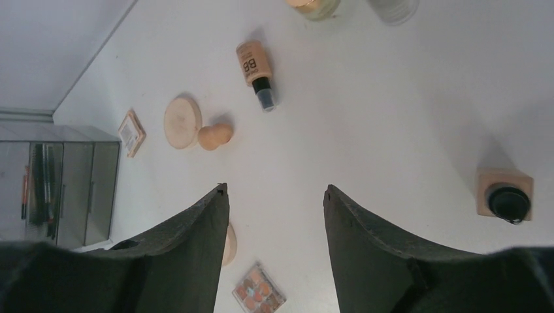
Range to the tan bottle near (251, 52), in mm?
About 366 mm from the camera.
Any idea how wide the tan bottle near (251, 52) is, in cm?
Around 3.5 cm, I'd say.
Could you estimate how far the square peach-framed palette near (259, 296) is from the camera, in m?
Estimated at 0.413 m.
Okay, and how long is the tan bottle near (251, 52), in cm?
It's 9.5 cm long.
